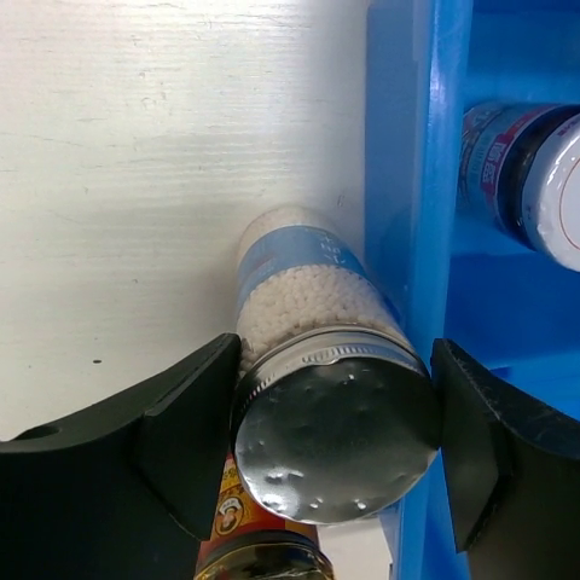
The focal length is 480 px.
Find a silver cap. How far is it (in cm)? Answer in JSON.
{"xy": [336, 416], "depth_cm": 11.7}
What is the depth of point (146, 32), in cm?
20.1
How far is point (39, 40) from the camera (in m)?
0.194
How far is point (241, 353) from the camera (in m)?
0.141
